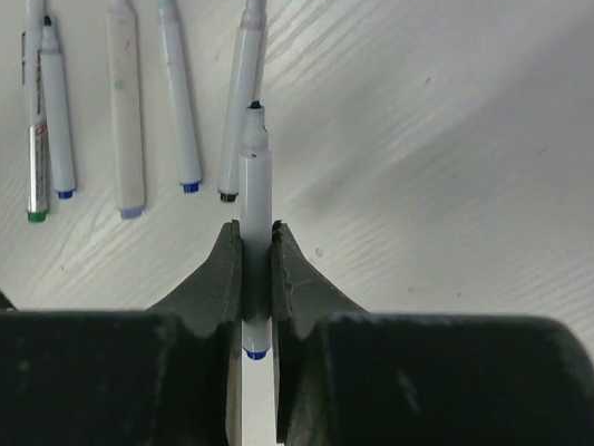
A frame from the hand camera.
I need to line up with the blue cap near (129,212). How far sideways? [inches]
Left 2.4in.
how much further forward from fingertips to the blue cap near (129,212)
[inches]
1.4in.
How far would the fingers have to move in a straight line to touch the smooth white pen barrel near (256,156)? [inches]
1.7in.
